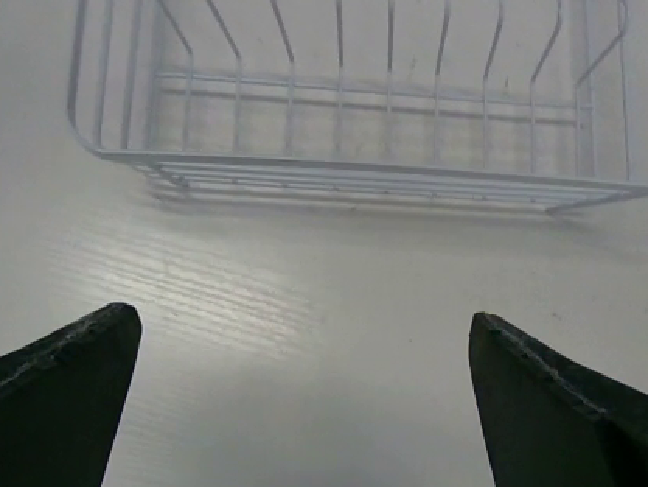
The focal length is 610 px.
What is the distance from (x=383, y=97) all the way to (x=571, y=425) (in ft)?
1.09

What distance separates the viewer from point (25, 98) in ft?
1.21

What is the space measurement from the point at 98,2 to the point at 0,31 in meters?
0.06

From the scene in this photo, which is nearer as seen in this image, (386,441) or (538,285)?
(386,441)

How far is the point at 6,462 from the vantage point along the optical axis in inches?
3.57

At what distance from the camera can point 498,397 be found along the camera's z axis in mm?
123

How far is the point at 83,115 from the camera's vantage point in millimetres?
373

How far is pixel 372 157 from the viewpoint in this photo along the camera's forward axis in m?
0.39

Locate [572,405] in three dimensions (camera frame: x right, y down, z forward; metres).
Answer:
(0.036, 0.023, 0.087)

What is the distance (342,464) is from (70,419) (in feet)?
0.86

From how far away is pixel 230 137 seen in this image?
14.94 inches

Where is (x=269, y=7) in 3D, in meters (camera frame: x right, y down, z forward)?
(-0.035, -0.154, 0.399)

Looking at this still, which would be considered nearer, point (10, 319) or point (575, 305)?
point (10, 319)

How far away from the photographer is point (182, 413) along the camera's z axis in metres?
0.35

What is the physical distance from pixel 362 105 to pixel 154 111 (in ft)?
0.43

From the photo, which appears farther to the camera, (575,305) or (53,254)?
(575,305)

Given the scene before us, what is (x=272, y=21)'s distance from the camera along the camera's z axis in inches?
15.62

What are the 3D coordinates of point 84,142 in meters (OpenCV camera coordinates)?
(-0.143, -0.061, 0.366)

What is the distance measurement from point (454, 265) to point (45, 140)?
260 millimetres

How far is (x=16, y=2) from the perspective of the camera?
0.38 m

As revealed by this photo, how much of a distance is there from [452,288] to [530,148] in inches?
4.27
